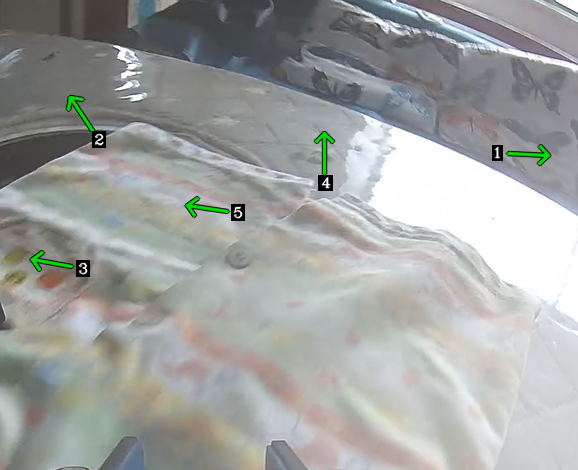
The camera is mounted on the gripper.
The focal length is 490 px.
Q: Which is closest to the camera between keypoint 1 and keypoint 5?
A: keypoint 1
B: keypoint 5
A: B
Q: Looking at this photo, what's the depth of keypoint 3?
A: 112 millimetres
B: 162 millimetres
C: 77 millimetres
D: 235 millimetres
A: D
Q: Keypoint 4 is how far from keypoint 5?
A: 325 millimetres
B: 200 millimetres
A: B
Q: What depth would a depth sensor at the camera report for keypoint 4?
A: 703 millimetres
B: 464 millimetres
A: B
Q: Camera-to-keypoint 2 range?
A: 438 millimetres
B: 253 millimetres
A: A
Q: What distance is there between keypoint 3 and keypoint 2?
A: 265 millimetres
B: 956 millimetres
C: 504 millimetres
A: A
